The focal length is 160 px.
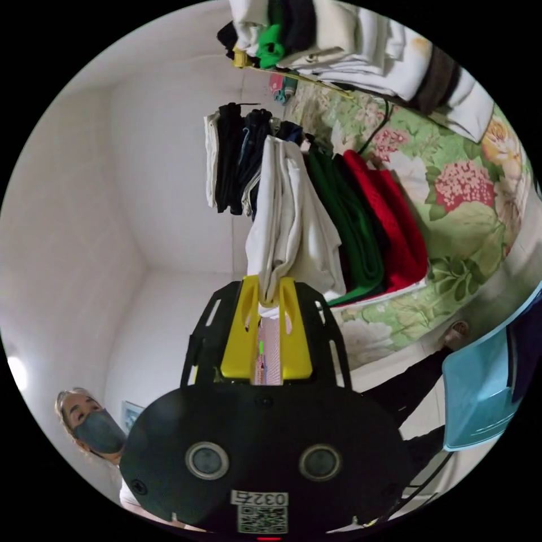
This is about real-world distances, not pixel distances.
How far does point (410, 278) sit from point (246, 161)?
0.498 metres

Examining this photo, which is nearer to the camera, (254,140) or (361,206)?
(361,206)

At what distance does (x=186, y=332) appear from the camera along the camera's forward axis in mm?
1948

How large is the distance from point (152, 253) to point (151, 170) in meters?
1.422

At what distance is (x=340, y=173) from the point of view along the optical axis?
0.606 ft

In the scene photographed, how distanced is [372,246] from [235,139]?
0.459 m

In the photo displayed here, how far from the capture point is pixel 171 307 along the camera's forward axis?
2146 millimetres

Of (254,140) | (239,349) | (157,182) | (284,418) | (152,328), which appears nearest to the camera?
(284,418)

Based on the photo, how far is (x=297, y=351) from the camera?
6.7cm

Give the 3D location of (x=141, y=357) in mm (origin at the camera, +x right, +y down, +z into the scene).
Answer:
(-1784, 1108, 1599)

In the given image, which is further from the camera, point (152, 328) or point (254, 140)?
point (152, 328)

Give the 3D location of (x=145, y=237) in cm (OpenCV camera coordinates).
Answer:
(-191.7, -59.2, 197.3)

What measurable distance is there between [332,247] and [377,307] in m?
0.179

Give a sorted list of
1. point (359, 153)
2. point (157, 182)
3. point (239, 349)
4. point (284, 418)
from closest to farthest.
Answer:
point (284, 418) < point (239, 349) < point (359, 153) < point (157, 182)

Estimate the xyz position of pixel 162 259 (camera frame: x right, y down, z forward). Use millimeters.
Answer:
(-1848, -284, 2367)

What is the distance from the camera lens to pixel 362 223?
0.150 m

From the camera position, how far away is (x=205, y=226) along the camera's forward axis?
1911 mm

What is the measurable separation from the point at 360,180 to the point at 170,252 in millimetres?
2726

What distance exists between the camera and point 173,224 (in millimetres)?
1857

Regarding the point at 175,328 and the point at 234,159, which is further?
the point at 175,328

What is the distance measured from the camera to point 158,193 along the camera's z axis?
58.30 inches

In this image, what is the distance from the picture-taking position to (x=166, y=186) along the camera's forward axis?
1.430 meters

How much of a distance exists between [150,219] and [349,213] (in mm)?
2456
